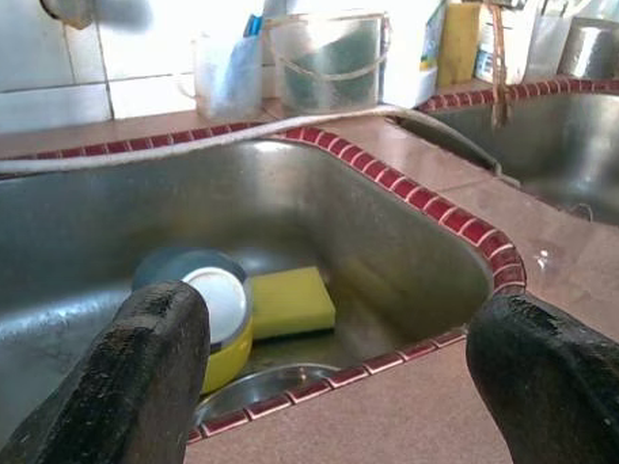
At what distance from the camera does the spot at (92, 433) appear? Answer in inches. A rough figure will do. About 2 in.
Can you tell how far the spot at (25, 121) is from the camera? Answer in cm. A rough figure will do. The depth is 51 cm.
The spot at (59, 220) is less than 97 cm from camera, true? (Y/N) Y.
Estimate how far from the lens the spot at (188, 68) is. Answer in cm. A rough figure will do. I'd estimate 56 cm.
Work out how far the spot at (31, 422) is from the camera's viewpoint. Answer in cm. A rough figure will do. Maybe 6 cm.
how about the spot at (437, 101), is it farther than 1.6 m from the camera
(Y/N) N.
